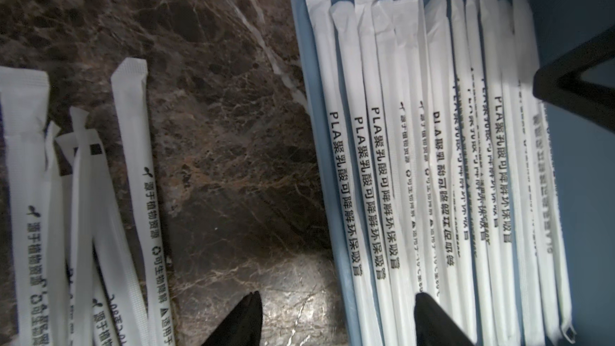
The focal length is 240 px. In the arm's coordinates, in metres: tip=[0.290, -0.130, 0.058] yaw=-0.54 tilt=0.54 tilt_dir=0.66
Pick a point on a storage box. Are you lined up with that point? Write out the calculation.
Storage box: pixel (607, 250)
Spot straight below the gripper: (316, 262)
Offset right in the picture ≈ 0.176 m
Offset up in the picture ≈ 0.003 m
Picture right, in the arm's axes = (cos(yaw), sin(yaw)) = (cos(-0.54), sin(-0.54)) = (0.858, -0.514)
Picture up, in the arm's axes = (-sin(yaw), cos(yaw)) = (0.514, 0.858)
Move = offset right × picture right + offset up × picture up = 0.176 × (0.858, -0.514) + 0.003 × (0.514, 0.858) = (0.153, -0.088) m
New position = tip + move = (0.290, -0.130) + (0.153, -0.088) = (0.443, -0.218) m
Length of the move = √(0.153² + (-0.088)²) = 0.177 m
Lined up (within 0.02 m)? 0.177 ≥ 0.02, so no
